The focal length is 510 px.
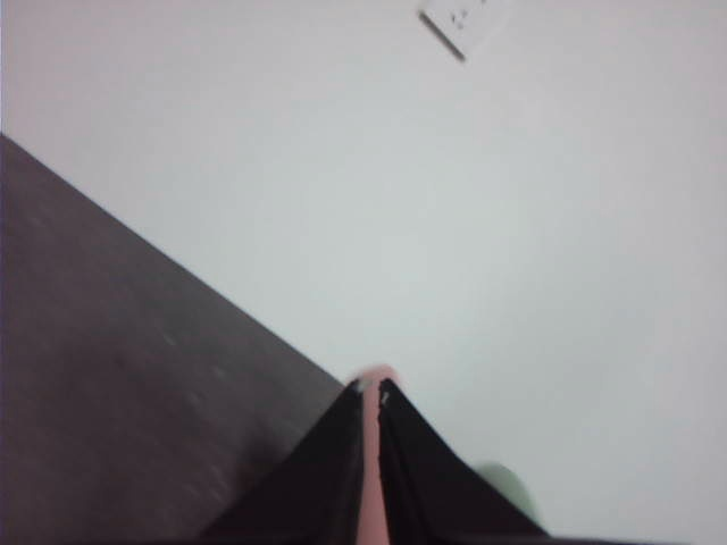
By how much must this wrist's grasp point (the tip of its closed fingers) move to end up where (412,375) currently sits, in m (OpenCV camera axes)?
(0.064, 0.134, 0.702)

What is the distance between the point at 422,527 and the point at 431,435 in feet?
0.077

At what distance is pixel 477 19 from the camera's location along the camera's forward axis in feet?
2.380

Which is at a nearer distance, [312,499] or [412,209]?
[312,499]

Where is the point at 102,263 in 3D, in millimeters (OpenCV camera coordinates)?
(-294, -10, 567)

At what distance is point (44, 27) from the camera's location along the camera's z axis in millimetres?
616

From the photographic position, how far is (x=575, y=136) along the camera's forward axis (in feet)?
2.571

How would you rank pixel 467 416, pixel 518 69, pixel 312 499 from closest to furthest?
pixel 312 499 < pixel 518 69 < pixel 467 416

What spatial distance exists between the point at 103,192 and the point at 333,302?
342 millimetres

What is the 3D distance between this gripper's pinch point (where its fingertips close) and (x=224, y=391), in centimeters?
45.9

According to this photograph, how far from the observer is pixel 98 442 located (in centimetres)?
36.7

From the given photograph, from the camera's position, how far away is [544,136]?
0.776m

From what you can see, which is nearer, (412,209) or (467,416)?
(412,209)

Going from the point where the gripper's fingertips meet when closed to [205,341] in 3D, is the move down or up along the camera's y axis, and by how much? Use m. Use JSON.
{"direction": "down", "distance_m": 0.049}

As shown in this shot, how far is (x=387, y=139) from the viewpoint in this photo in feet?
2.400

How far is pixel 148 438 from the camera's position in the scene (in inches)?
16.04

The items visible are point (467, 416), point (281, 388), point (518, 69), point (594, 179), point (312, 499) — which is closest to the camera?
point (312, 499)

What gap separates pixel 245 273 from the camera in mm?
742

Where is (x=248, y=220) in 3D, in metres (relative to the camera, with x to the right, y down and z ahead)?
(-0.174, -0.073, 0.722)

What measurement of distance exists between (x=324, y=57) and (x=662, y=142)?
538mm

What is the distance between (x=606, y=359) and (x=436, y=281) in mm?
339

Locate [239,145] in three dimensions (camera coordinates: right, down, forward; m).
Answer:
(-0.179, -0.171, 0.694)

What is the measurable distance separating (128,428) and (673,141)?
84.2 centimetres

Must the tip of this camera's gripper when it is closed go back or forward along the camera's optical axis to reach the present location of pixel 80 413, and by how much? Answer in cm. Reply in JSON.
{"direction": "forward", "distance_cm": 25.2}

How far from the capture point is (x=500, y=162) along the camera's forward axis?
775mm

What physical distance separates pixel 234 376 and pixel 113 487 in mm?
239

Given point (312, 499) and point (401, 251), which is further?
point (401, 251)
